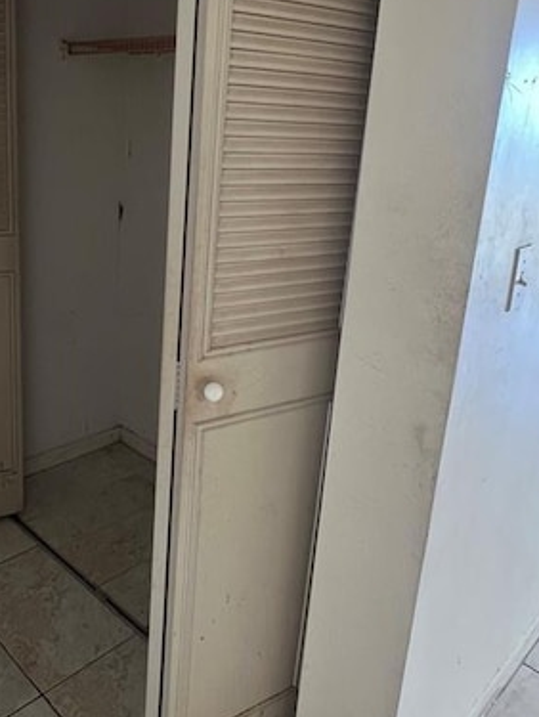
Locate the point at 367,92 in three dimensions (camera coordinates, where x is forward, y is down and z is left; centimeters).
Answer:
(126, -50, -18)

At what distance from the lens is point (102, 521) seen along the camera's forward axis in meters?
2.59

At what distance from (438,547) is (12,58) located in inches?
73.6

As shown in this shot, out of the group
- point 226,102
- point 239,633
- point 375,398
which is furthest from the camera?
point 239,633

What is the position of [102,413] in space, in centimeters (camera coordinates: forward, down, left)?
(307, 24, 77)

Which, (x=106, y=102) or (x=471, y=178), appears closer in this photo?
(x=471, y=178)

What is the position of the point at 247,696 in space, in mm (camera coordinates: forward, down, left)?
(1634, 756, 62)

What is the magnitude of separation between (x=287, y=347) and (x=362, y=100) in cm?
49

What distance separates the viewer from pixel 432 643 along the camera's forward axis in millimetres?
1492

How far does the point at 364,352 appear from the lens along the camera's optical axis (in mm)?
1305

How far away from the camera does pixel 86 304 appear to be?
2.83 metres

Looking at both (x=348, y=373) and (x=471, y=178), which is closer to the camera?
(x=471, y=178)

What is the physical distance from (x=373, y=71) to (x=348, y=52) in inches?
3.3

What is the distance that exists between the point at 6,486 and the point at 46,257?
887mm

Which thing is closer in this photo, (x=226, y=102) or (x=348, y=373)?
(x=226, y=102)

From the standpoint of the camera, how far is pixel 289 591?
5.30 feet

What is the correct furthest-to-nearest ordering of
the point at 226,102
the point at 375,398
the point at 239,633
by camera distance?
the point at 239,633
the point at 375,398
the point at 226,102

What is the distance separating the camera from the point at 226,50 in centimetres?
107

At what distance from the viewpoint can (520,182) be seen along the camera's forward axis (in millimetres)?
1196

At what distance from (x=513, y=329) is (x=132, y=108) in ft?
6.28

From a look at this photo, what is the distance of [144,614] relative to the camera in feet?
7.13

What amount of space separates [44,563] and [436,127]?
1918mm

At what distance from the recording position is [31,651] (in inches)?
77.4
